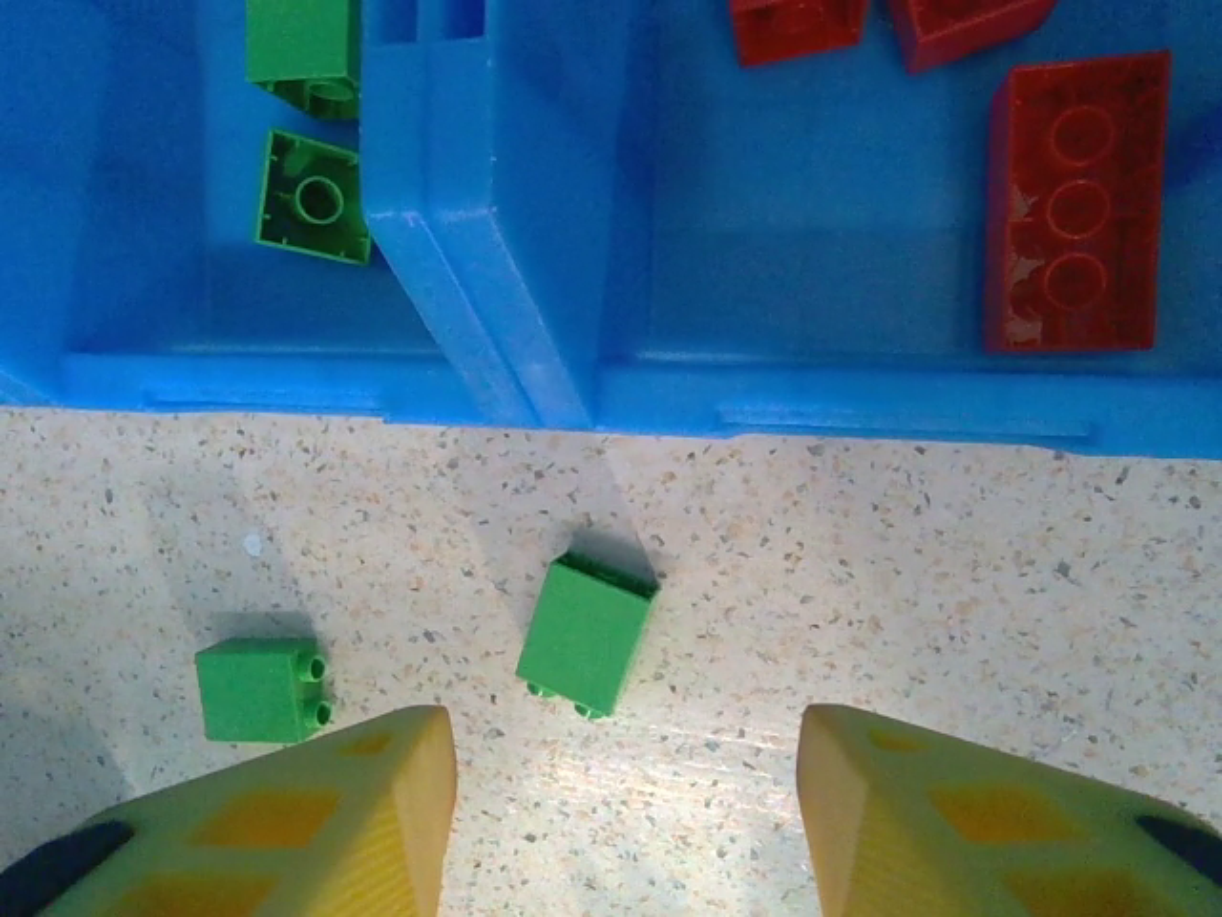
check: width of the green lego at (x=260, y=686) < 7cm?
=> Yep.
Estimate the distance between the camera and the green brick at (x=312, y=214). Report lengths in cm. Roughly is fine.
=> 22
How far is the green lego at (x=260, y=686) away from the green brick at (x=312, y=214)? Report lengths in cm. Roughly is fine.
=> 15
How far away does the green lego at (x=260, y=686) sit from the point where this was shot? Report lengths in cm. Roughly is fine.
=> 25
